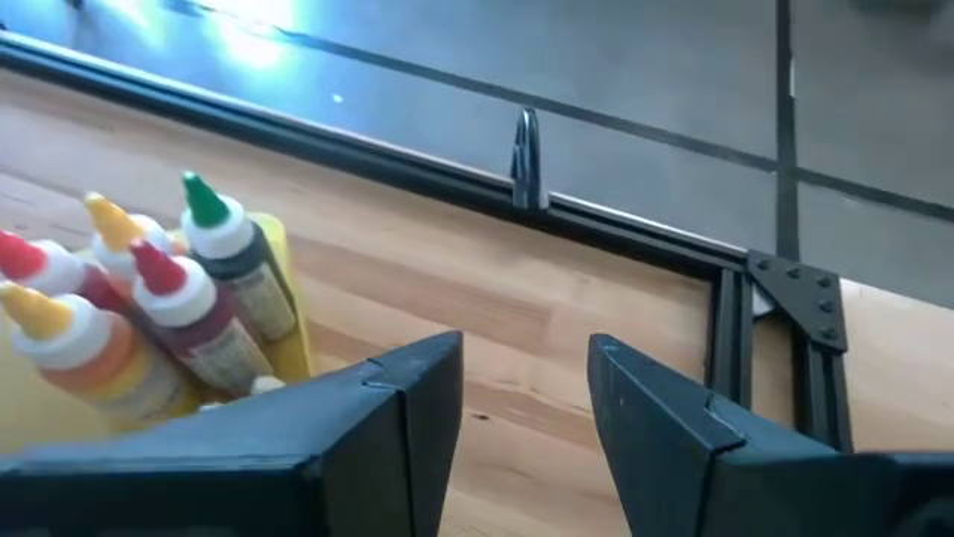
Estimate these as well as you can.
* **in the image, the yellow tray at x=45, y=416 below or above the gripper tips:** below
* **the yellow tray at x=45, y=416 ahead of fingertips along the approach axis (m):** 0.121
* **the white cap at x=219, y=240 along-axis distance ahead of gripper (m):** 0.116
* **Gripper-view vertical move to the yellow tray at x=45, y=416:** down
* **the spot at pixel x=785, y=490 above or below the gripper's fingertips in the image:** below
